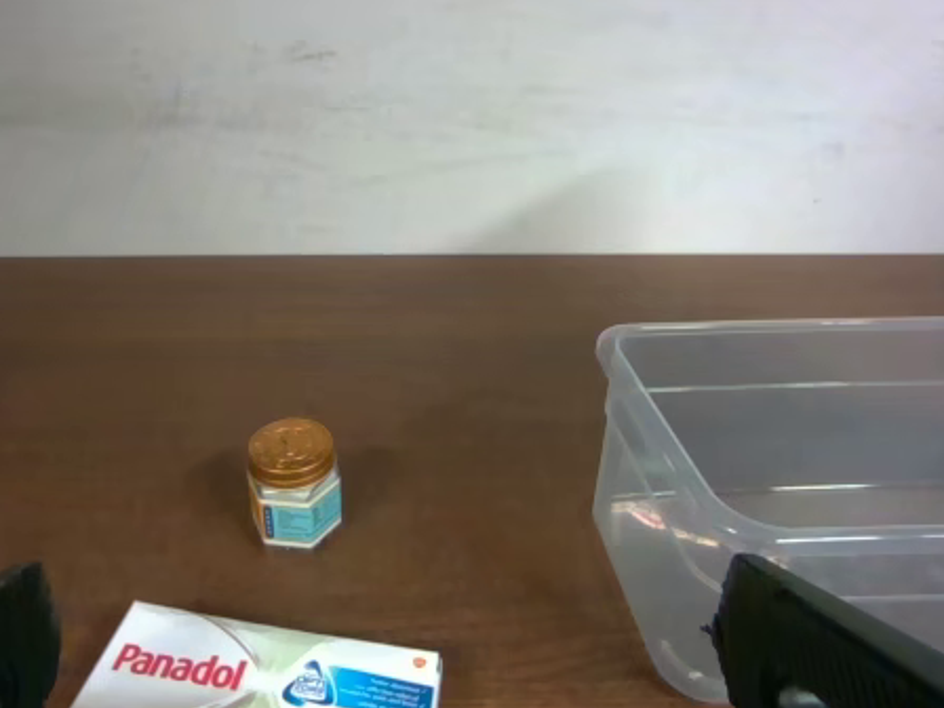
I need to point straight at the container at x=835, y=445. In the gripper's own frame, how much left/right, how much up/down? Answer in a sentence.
The sideways and vertical offset from the gripper's axis to the container at x=835, y=445 is 229 millimeters right and 125 millimeters down.
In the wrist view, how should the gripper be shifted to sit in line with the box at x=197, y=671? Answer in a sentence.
Move 68 millimeters left and 132 millimeters down to align with the box at x=197, y=671.
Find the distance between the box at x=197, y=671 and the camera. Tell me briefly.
Approximately 238 millimeters.
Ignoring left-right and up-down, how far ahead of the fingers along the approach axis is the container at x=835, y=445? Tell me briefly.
Looks like 225 millimeters.
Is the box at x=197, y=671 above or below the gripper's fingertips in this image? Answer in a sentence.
The box at x=197, y=671 appears below the gripper's fingertips in the image.
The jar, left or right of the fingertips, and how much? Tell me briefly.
For the jar: 46 millimeters left.
